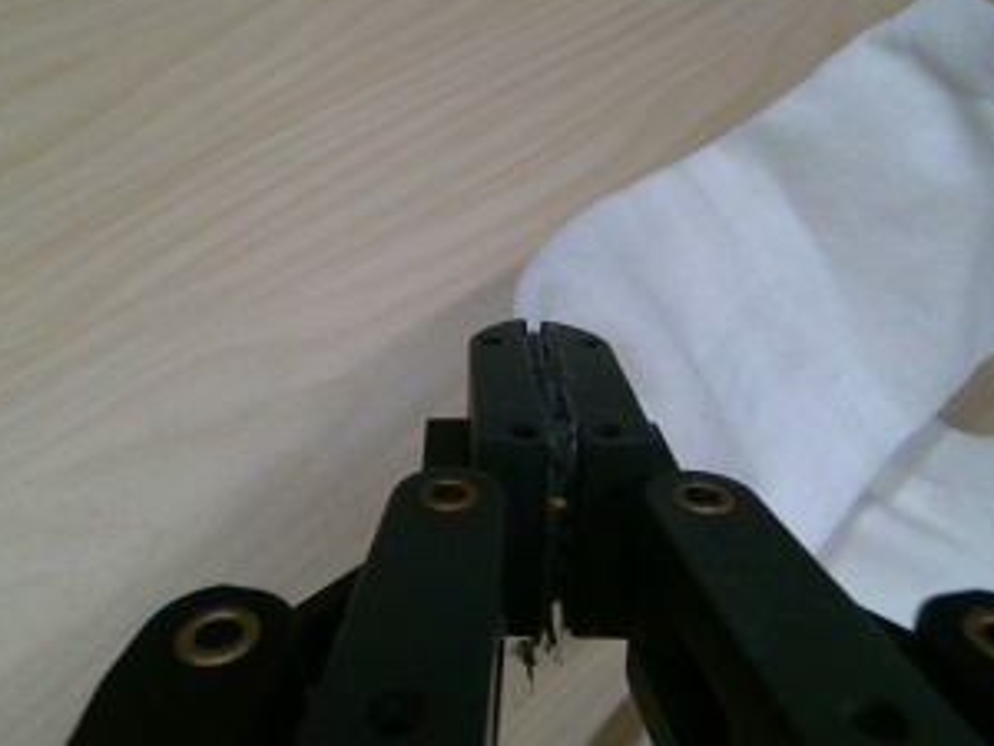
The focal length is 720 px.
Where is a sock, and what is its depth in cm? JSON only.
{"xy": [889, 230], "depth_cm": 16.4}
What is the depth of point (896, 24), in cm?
16.3
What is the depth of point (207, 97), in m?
0.21
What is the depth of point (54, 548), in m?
0.15
